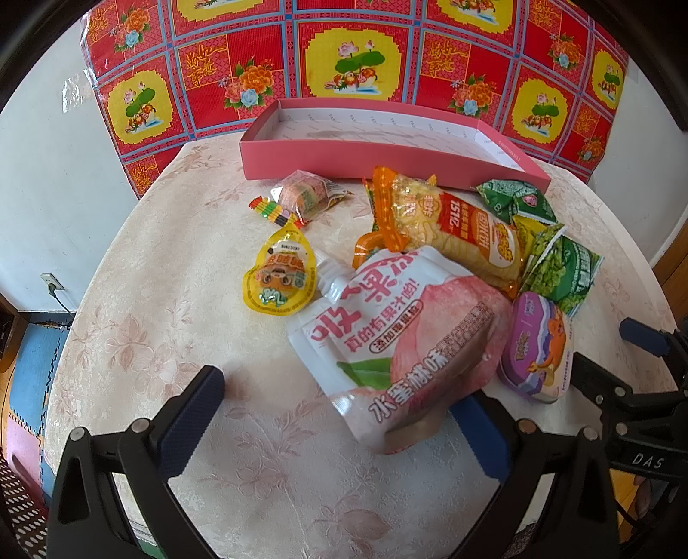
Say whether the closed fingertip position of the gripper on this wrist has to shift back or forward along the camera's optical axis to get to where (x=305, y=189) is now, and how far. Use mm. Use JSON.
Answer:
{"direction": "forward", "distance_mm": 28}

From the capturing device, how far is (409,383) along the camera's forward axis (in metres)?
0.071

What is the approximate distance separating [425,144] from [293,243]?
0.708 ft

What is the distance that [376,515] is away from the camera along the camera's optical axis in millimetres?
77

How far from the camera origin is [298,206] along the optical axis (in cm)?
15.7

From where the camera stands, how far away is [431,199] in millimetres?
121

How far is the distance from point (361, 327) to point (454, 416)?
2.22 inches

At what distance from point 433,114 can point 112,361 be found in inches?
16.17

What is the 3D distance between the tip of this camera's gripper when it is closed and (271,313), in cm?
4.0

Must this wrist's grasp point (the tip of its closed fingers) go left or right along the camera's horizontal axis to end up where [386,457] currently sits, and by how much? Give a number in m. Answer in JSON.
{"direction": "right", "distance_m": 0.022}

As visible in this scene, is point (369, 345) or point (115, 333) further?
point (115, 333)

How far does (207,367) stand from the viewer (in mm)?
101

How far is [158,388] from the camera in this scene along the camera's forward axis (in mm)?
105

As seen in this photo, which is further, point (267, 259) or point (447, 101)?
point (447, 101)

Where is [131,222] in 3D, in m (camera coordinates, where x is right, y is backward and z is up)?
(-0.176, -0.175, 0.062)

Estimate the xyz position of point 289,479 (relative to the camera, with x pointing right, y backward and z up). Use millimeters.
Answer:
(-18, -86, -75)

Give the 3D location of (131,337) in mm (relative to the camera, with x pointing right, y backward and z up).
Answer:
(-116, -117, -25)

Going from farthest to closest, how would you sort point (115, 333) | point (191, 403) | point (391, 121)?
point (391, 121) → point (115, 333) → point (191, 403)

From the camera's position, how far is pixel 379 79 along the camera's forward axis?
23.8cm

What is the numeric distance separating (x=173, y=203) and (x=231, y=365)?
0.161 meters

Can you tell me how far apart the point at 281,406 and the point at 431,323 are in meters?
0.071

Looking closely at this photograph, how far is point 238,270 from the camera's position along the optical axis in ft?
0.483

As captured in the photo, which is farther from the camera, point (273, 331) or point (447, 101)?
point (447, 101)

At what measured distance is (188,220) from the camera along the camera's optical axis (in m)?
0.175

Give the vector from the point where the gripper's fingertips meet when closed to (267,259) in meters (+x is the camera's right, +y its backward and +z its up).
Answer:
(-0.033, -0.001, 0.052)

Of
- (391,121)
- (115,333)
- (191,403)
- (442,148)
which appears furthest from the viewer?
(391,121)
